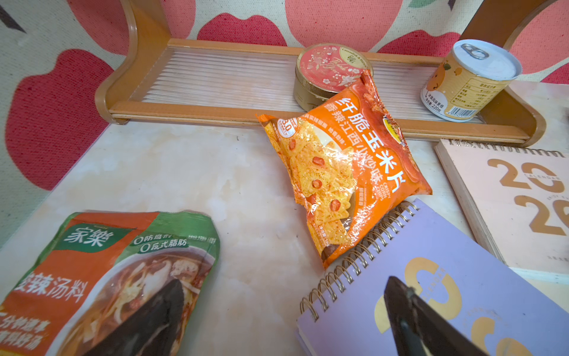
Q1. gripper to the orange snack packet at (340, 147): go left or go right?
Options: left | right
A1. right

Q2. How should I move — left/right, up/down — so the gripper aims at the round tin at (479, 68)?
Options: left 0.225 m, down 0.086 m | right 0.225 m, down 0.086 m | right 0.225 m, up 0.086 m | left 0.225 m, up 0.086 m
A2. right 0.225 m, up 0.086 m

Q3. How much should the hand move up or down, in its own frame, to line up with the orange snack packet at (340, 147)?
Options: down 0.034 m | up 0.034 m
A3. up 0.034 m

